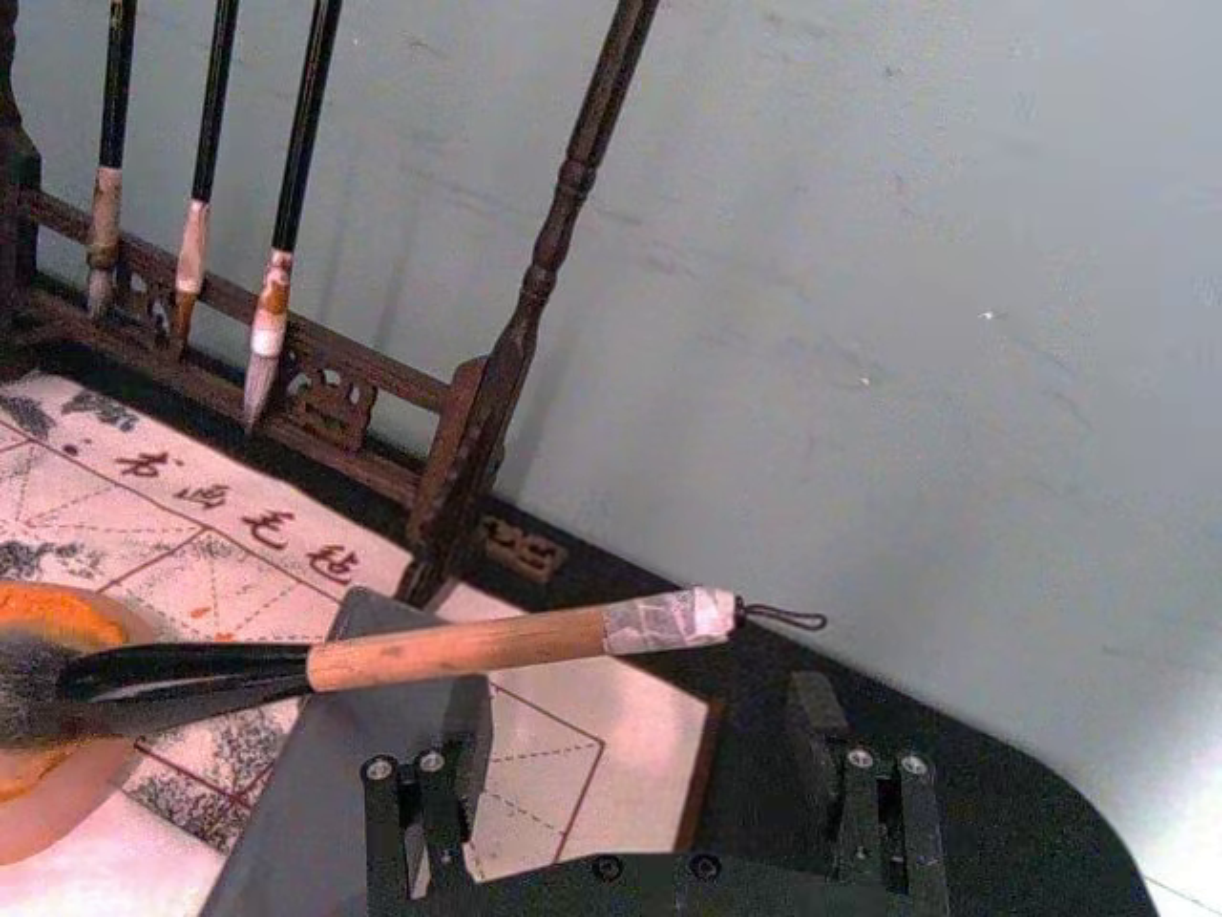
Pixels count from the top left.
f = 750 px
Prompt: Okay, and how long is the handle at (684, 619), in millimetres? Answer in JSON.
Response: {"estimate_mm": 115}

